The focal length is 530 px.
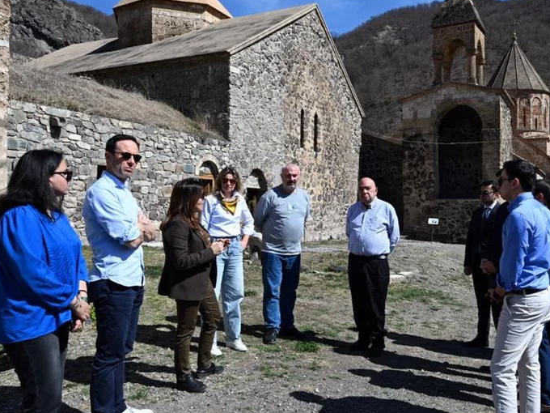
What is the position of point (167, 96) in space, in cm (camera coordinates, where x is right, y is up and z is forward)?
(-297, 307, 1532)

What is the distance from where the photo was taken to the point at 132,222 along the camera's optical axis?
3221 mm

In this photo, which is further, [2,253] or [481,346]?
[481,346]

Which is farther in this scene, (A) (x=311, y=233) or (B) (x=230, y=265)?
(A) (x=311, y=233)

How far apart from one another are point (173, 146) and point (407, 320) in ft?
26.3

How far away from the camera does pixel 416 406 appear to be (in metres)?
3.65

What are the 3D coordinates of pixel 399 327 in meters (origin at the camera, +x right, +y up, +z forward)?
(1.43, -1.38, 5.96)

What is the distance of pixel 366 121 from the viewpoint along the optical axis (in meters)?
53.9

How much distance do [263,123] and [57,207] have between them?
13.0m

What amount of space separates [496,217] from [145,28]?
60.6ft

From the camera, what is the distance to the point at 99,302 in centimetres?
313

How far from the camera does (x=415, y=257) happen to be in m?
12.1

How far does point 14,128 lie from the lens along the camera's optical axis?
32.8ft

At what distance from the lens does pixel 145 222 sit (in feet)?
11.3

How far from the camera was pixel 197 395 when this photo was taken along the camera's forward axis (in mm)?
3851

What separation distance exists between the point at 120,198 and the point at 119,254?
325mm

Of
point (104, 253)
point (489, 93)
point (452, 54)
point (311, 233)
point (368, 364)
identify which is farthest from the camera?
point (452, 54)

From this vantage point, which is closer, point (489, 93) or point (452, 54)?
point (489, 93)

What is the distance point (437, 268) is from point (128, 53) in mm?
12387

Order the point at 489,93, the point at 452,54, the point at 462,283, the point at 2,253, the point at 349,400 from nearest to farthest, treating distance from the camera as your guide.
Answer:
the point at 2,253, the point at 349,400, the point at 462,283, the point at 489,93, the point at 452,54

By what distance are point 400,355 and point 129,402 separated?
246 centimetres

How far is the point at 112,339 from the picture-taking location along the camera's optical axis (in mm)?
3105

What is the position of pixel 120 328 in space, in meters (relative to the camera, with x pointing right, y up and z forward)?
(-0.87, -0.69, 3.13)
